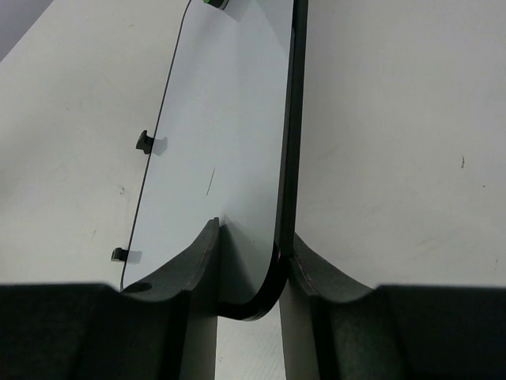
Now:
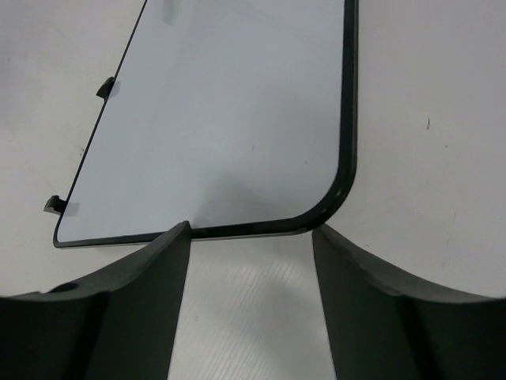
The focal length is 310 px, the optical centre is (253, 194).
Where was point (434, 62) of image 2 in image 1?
[468, 97]
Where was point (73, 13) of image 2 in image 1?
[121, 65]
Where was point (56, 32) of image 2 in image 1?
[106, 82]
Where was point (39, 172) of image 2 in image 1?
[85, 208]
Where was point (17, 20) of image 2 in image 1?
[77, 74]
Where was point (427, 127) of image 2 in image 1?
[461, 166]
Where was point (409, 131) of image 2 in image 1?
[441, 170]
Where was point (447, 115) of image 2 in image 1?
[484, 152]
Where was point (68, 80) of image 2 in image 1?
[114, 124]
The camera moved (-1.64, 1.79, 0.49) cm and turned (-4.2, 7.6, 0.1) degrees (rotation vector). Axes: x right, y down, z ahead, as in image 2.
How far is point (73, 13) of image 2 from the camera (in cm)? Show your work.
In image 1: (121, 65)
Lens distortion: small
Corrected for the turn = (121, 65) rotated by (4.2, -7.6, -0.1) degrees = (63, 27)
Shift in y = 27 - 13 = 14 px
Pixels from centre = 27 - 194 = -167 px
Depth = (focal length × move down - pixels from centre × move ahead) / shift = (310 × 1.79 - (-167) × 0.49) / 14 = (554.9 - (-81.83)) / 14 = 636.73 / 14 = 45.5 cm
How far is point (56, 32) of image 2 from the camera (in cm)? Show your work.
In image 1: (106, 82)
Lens distortion: small
Corrected for the turn = (106, 82) rotated by (4.2, -7.6, -0.1) degrees = (46, 46)
Shift in y = 46 - 32 = 14 px
Pixels from centre = 46 - 194 = -148 px
Depth = (focal length × move down - pixels from centre × move ahead) / shift = (310 × 1.79 - (-148) × 0.49) / 14 = (554.9 - (-72.52)) / 14 = 627.42 / 14 = 44.8 cm
